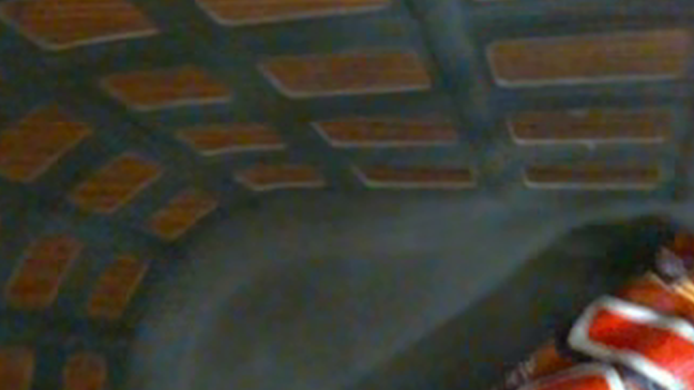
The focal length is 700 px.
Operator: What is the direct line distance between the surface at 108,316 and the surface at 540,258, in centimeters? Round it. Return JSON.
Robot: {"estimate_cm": 11}
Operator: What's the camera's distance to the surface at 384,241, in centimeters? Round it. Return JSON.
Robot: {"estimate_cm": 17}
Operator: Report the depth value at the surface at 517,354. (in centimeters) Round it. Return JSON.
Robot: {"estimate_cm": 16}
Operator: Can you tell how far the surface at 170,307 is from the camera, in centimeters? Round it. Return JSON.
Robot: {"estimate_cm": 18}
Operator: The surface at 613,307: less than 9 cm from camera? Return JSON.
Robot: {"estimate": false}
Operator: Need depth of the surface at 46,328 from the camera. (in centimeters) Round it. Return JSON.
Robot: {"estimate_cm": 16}
